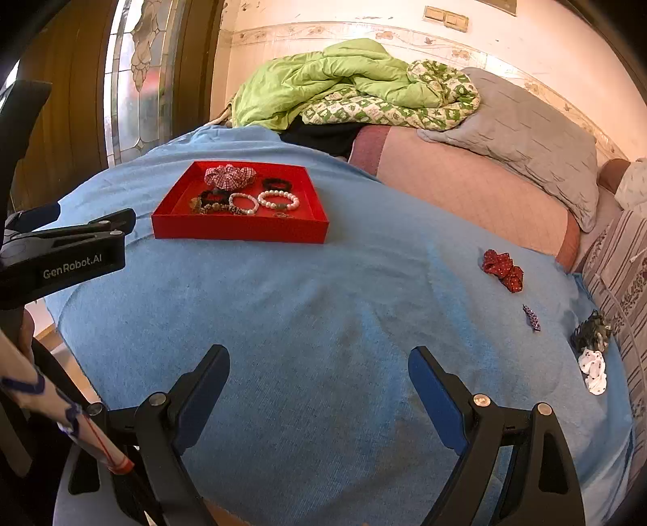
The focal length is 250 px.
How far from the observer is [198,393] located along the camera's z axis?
0.240ft

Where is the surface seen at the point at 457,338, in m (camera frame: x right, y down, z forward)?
(0.155, 0.067, 0.242)

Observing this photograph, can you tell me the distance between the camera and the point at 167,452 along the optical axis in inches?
1.78

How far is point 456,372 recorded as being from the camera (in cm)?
20.6

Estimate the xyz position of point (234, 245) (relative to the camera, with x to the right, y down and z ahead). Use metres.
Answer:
(-0.106, -0.042, 0.299)

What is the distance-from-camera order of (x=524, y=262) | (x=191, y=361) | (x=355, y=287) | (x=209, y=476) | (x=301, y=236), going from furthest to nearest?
(x=524, y=262) → (x=301, y=236) → (x=355, y=287) → (x=191, y=361) → (x=209, y=476)

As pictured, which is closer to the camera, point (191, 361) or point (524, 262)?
point (191, 361)

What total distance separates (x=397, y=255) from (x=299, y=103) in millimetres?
646

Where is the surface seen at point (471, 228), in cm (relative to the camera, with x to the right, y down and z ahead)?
(37.6, -12.5, 52.0)

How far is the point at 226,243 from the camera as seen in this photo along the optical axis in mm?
300

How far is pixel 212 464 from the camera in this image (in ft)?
0.394

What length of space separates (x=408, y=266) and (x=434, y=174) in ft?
1.358

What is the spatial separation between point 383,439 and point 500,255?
1.297ft

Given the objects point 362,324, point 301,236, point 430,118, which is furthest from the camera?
point 430,118

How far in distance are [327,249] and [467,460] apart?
0.986ft

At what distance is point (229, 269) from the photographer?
26.4 centimetres

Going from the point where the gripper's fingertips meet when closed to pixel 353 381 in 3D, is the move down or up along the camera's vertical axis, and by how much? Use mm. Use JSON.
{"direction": "down", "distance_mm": 45}

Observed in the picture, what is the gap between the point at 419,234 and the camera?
0.418 metres

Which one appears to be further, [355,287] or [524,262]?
[524,262]

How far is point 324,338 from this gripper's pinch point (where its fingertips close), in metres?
0.088

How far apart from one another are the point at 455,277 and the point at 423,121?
502mm

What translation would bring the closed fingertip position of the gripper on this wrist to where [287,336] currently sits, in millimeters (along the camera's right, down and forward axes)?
(-29, 13, 81)

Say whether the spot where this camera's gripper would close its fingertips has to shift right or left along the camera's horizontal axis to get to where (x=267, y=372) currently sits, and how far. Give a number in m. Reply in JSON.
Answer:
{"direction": "left", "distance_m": 0.041}

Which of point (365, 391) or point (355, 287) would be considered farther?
point (355, 287)

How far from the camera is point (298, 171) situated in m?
0.484

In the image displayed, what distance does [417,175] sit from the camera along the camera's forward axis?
607mm
